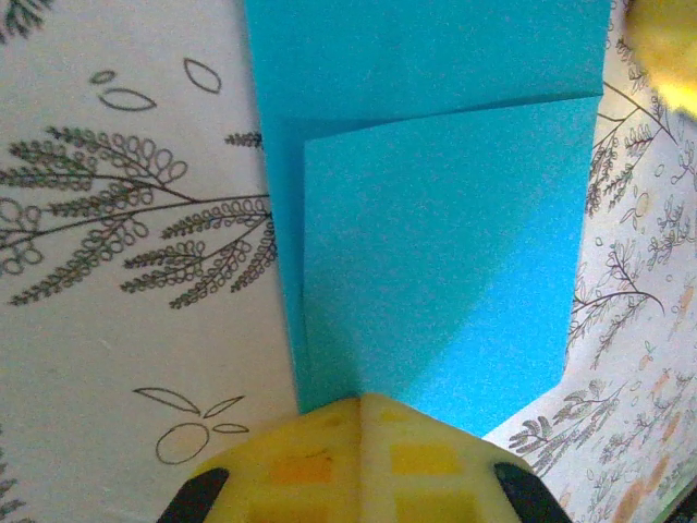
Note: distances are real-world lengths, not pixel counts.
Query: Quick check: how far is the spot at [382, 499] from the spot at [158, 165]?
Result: As the crow flies, the spot at [382, 499] to the spot at [158, 165] is 5.4 cm.
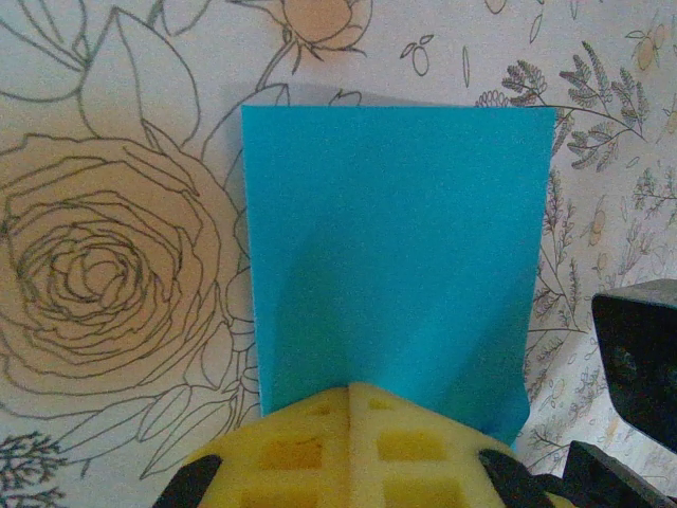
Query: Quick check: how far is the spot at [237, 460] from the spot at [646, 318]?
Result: As the crow flies, the spot at [237, 460] to the spot at [646, 318] is 11.2 cm.
